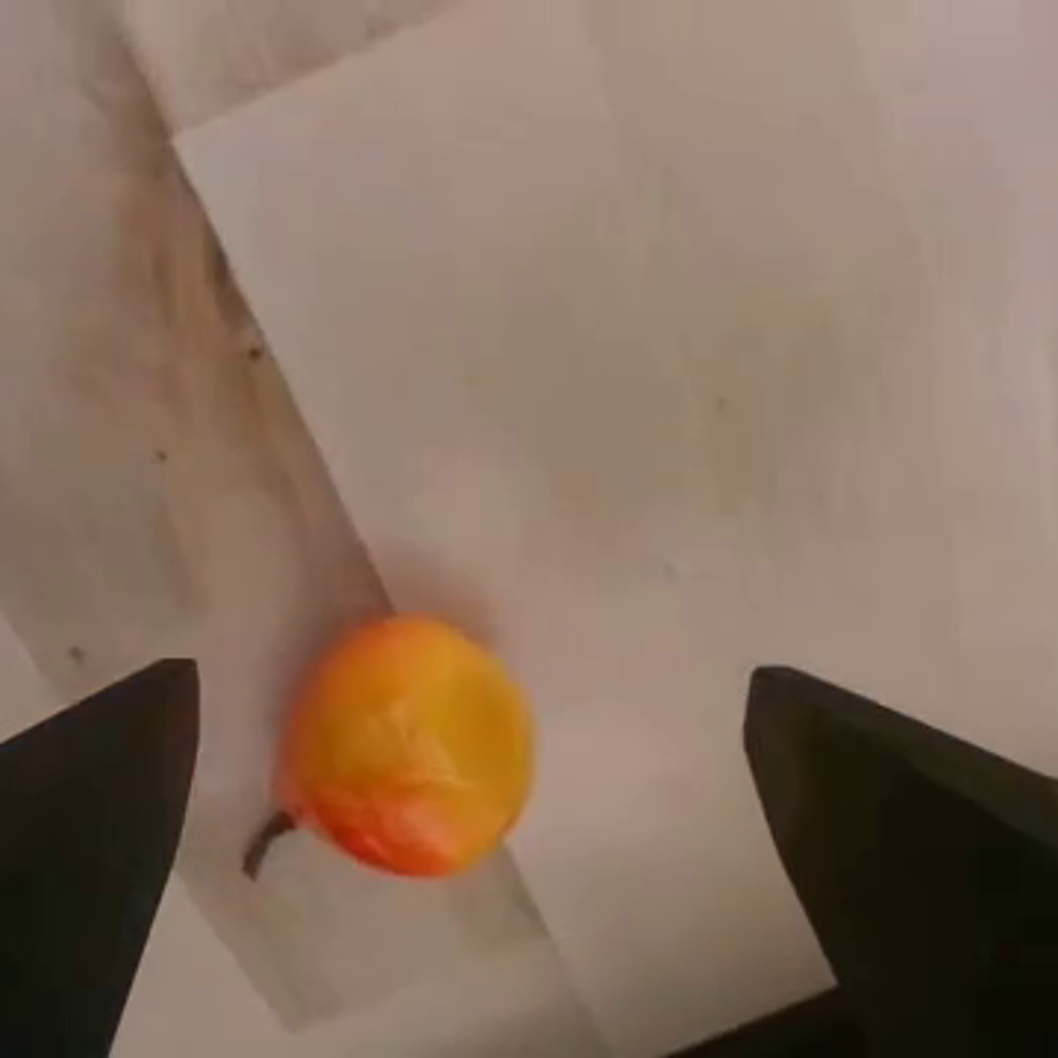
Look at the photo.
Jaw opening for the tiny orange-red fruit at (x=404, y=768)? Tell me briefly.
Around 31 mm, I'd say.
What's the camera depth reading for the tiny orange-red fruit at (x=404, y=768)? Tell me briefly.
114 mm or so.
